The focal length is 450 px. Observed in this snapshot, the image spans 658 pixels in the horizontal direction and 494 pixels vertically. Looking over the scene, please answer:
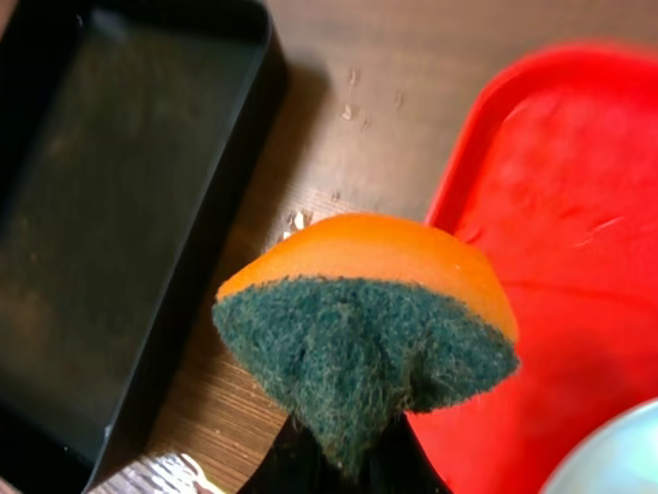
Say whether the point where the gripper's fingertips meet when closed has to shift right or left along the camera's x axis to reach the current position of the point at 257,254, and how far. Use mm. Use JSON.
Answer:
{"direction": "left", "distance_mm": 43}

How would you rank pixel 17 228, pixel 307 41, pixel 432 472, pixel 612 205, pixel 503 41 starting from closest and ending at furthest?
pixel 432 472 < pixel 612 205 < pixel 503 41 < pixel 307 41 < pixel 17 228

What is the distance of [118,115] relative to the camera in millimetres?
293

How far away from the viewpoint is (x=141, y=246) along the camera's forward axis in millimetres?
269

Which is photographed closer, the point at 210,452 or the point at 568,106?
the point at 568,106

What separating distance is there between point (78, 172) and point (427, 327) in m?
0.289

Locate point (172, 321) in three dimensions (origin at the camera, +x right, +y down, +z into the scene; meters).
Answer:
(-0.078, 0.037, 0.224)

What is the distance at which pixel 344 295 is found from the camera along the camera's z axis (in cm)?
7.4

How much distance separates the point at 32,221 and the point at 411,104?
25.3 centimetres

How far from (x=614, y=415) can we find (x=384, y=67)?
0.204m

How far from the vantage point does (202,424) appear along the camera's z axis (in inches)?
9.40

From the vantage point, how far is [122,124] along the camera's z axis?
29.0 centimetres

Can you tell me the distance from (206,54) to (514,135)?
19.2 cm

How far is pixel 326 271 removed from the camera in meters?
0.077

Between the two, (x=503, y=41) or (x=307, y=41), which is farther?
(x=307, y=41)

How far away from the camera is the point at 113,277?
0.891 ft

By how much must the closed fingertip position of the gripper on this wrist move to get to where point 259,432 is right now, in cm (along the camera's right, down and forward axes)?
(-3.9, 6.1, 13.3)

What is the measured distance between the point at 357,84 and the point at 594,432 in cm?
20.7

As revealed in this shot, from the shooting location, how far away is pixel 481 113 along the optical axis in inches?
8.36

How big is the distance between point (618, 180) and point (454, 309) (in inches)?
6.70

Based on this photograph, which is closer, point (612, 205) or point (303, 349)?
point (303, 349)

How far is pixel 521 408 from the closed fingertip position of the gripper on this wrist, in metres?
0.132

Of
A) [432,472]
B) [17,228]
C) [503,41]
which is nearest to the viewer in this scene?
[432,472]

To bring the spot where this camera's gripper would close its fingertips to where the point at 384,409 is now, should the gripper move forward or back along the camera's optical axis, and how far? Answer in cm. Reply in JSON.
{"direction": "back", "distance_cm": 2.4}

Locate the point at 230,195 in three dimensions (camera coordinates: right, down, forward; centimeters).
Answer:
(-5.2, -2.7, 24.0)

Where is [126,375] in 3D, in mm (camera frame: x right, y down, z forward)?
(-114, 73, 256)

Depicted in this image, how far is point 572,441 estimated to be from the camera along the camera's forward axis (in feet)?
0.602
